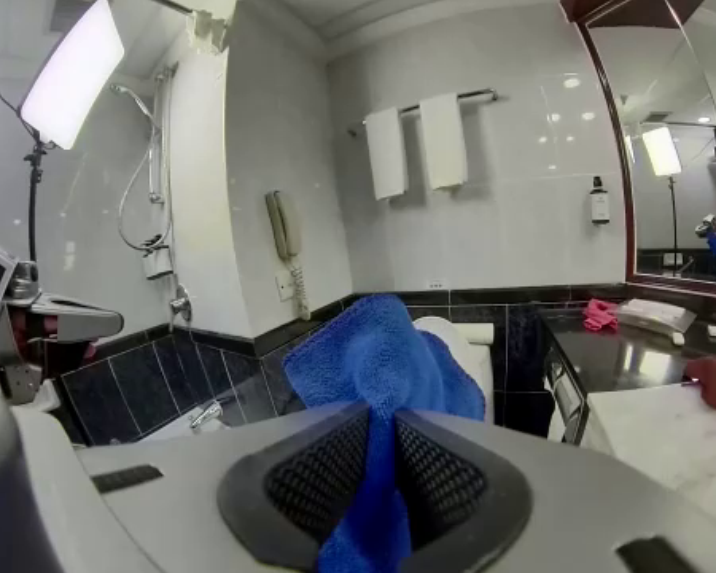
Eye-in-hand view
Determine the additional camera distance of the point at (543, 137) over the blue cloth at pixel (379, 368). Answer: 52.0 centimeters
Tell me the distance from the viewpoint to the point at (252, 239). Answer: 68.5 centimeters
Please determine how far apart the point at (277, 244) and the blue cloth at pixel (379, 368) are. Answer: 72.6 centimeters
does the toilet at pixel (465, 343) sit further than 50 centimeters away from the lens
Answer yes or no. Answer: yes
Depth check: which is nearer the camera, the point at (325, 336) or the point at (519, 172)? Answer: the point at (325, 336)
